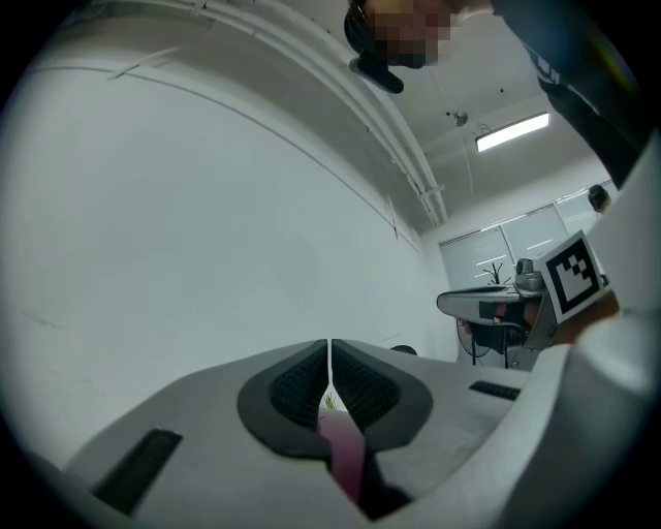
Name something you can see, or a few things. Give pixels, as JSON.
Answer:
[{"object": "cooker", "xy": [341, 459]}]

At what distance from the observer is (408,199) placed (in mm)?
2664

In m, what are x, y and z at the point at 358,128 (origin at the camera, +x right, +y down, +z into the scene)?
(0.415, -1.878, 1.729)

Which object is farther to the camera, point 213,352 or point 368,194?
point 368,194

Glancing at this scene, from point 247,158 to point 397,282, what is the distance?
1327 millimetres

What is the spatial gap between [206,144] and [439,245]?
2988mm

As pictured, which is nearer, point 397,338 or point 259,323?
point 259,323

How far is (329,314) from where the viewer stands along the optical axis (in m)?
0.658

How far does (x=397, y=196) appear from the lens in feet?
6.953

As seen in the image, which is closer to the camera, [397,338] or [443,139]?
[397,338]

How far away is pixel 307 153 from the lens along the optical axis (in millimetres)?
870

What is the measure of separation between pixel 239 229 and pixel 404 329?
1.314 m

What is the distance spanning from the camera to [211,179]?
43.5 cm

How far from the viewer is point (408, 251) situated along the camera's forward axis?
68.91 inches

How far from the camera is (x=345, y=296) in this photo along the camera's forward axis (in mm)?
761

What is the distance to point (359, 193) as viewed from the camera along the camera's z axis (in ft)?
3.977

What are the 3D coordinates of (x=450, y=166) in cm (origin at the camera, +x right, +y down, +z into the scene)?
(218.7, -175.4, 209.7)

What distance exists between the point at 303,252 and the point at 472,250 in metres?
2.710
